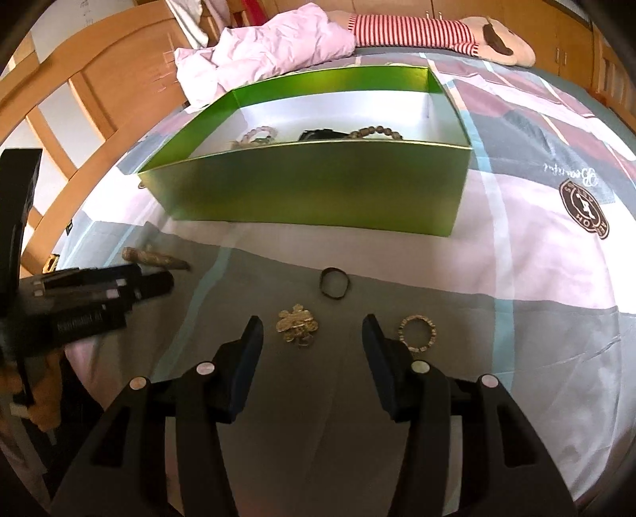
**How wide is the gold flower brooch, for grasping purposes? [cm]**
Best guess: 2.6 cm.

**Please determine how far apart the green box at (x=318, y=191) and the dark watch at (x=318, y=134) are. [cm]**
10.6 cm or so.

